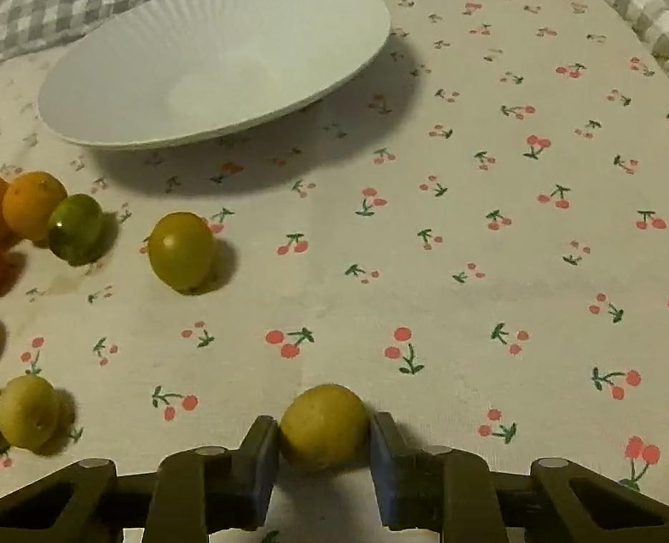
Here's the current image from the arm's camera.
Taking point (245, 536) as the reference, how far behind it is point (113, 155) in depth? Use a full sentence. Depth-wise, point (113, 155) exceeds point (245, 536) by 140 mm.
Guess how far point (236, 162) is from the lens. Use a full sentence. The range from the camera to point (236, 162) is 267 mm.
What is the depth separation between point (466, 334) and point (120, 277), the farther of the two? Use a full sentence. Relative to point (466, 334), point (120, 277) is further back by 39 mm.
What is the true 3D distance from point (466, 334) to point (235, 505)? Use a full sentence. The actual distance between point (466, 334) and point (235, 505) is close to 119 mm.
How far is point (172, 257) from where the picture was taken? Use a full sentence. Seen from the camera, point (172, 257) lies at a depth of 204 mm.
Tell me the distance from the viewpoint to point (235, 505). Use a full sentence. In camera coordinates, point (235, 505) has a depth of 88 mm.
